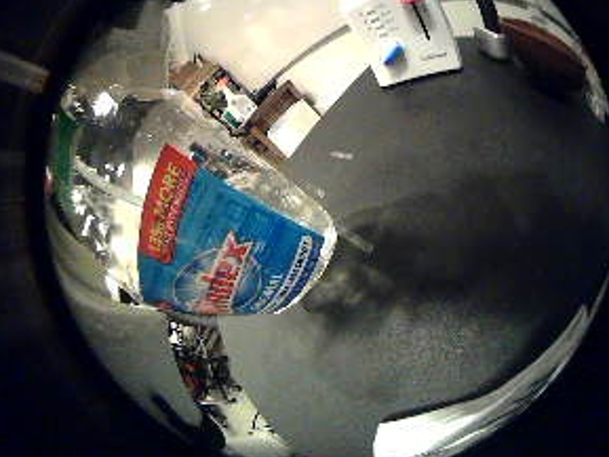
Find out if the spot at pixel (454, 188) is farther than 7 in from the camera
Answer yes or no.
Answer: No.
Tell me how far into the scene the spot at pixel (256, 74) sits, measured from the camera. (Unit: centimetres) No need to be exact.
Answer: Somewhere near 88 cm.
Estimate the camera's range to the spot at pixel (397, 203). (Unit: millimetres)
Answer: The spot at pixel (397, 203) sits about 130 mm away.
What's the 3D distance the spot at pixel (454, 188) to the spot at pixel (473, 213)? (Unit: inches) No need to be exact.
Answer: It comes to 1 in.
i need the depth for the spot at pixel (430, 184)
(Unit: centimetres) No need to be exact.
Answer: It's roughly 11 cm from the lens.
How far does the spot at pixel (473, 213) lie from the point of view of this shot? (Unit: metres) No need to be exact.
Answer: 0.08 m from the camera.
